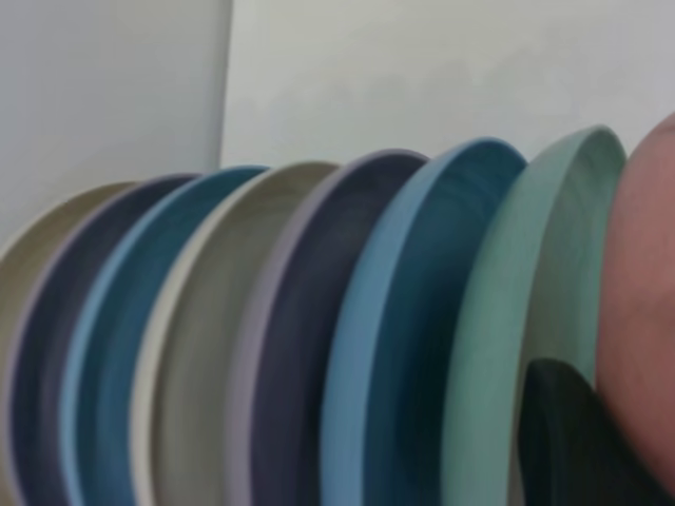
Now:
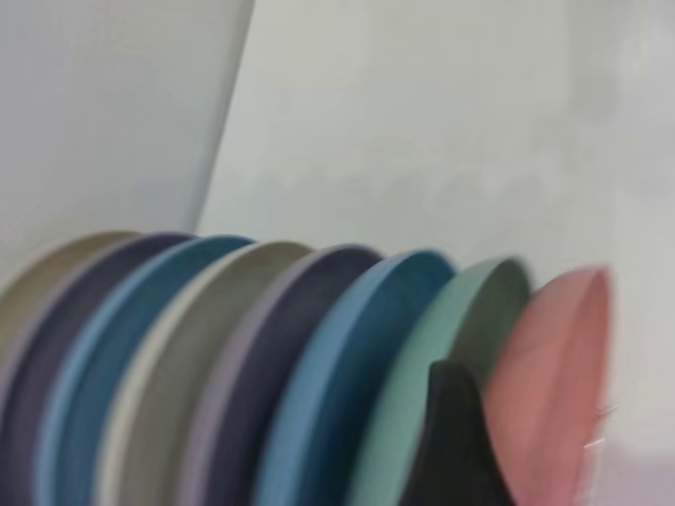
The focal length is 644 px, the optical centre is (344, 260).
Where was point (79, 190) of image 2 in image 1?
[91, 153]
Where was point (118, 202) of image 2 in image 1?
[138, 160]
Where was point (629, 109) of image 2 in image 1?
out of view
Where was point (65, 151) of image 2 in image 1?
[64, 111]
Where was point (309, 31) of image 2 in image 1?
out of view
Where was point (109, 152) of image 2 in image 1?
[114, 105]
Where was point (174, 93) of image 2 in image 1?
[173, 25]
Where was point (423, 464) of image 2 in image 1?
on the gripper
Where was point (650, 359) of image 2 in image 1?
out of view
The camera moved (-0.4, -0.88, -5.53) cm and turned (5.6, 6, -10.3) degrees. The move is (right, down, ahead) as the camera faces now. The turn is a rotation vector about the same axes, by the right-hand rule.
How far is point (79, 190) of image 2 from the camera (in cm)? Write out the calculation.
In image 1: (91, 153)
Lens distortion: small
Corrected for the turn = (91, 153) rotated by (-5.6, -6, 10.3) degrees = (33, 162)
Disparity in x = 33 − 79 = -46 px
Pixels from centre = 33 − 344 = -311 px
Depth = (focal length × move right − pixels from centre × move ahead) ÷ disparity = (644 × (-0.4) − (-311) × (-5.53)) ÷ (-46) = (-257.6 − 1719.83) ÷ (-46) = -1977.43 ÷ (-46) = 43.0 cm
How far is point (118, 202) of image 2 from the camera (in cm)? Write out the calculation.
In image 1: (138, 160)
Lens distortion: small
Corrected for the turn = (138, 160) rotated by (-5.6, -6, 10.3) degrees = (81, 179)
Disparity in x = 81 − 118 = -37 px
Pixels from centre = 81 − 344 = -263 px
Depth = (focal length × move right − pixels from centre × move ahead) ÷ disparity = (644 × (-0.4) − (-263) × (-5.53)) ÷ (-37) = (-257.6 − 1454.39) ÷ (-37) = -1711.99 ÷ (-37) = 46.3 cm
